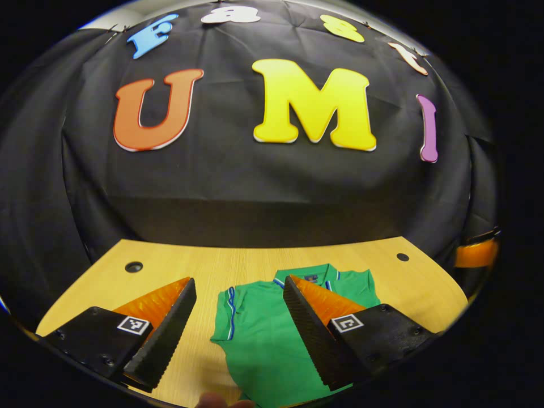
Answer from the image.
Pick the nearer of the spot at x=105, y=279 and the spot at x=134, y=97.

spot at x=105, y=279

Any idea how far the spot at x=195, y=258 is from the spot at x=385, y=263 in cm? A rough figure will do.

55

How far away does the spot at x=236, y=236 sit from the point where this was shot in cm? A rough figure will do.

49

